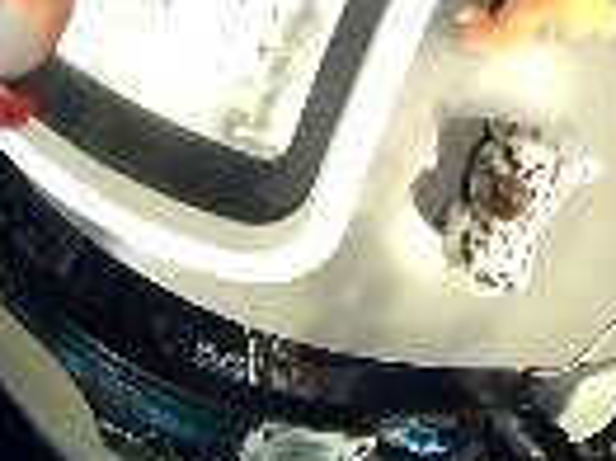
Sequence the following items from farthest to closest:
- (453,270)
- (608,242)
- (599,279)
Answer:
(599,279), (608,242), (453,270)

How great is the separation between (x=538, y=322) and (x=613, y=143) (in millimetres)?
274

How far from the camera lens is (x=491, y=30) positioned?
8.26 inches

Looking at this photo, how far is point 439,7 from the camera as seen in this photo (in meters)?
0.243

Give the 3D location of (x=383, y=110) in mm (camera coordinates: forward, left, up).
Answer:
(176, -35, 58)

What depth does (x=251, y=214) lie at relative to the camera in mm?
248

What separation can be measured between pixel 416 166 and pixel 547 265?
0.766 feet

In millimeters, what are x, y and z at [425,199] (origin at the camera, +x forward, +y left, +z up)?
(345, -108, 26)

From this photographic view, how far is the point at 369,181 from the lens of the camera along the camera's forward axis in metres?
0.334

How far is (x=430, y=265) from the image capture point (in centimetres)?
39.0

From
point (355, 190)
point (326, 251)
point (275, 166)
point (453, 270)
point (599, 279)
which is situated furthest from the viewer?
point (599, 279)

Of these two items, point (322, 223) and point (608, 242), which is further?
point (608, 242)

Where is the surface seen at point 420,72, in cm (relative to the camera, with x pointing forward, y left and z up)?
(27.7, -8.8, 12.8)

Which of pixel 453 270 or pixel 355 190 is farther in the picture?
pixel 453 270

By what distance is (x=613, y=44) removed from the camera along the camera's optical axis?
0.803ft

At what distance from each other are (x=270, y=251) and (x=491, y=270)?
0.176 metres

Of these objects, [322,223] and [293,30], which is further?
[293,30]

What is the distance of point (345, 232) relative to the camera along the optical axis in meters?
0.364

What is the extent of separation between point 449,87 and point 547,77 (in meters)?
0.109

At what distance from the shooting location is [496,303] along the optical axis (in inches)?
17.00

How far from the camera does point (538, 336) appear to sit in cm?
48.2

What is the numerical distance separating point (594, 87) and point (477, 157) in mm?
159

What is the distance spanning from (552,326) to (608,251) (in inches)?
5.47
